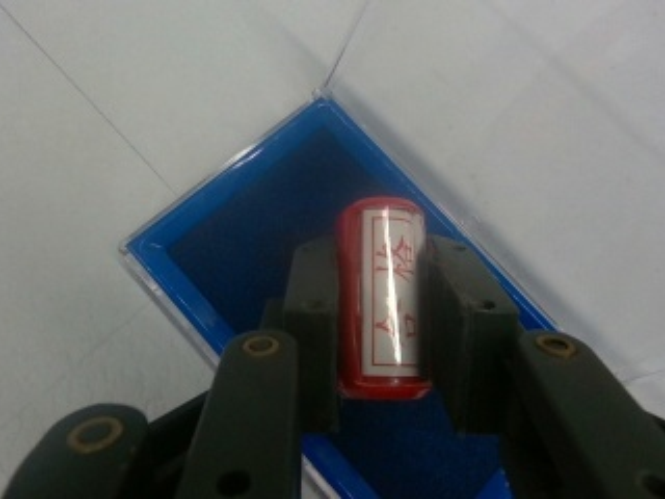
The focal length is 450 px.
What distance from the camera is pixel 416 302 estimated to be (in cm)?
9.1

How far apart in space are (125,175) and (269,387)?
0.125m

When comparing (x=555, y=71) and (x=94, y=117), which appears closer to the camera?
(x=94, y=117)

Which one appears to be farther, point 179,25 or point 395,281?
point 179,25

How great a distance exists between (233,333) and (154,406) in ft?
0.120

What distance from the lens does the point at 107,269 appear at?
0.494 ft

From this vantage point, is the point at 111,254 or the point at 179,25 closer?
the point at 111,254

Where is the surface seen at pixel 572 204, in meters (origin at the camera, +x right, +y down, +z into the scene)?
(0.093, -0.017, 0.172)

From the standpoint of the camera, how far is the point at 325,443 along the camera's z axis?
0.423ft

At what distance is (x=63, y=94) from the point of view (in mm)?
164

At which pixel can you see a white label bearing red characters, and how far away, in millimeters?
[379,298], 90 millimeters

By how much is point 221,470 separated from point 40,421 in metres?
0.122

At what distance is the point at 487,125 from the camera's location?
0.177 m

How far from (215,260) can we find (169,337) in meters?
0.031

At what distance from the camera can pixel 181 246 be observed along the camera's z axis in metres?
0.139

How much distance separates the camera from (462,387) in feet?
0.245

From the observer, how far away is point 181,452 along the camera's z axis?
0.217ft

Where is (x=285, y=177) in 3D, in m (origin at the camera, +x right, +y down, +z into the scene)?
(-0.015, -0.023, 0.148)
